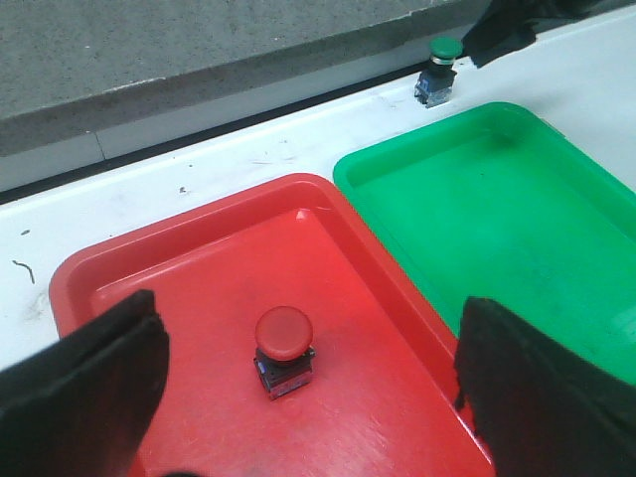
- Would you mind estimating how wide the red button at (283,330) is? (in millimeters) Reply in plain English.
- The true width of the red button at (283,330) is 37 mm.
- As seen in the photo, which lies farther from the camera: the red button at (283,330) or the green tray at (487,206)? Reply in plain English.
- Looking at the red button at (283,330) and the green tray at (487,206), the one further back is the green tray.
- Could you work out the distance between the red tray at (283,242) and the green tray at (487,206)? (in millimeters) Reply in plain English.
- The distance from the red tray at (283,242) to the green tray at (487,206) is 212 mm.
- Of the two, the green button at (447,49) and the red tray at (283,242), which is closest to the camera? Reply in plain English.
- Between the green button at (447,49) and the red tray at (283,242), the lens is nearest to the red tray.
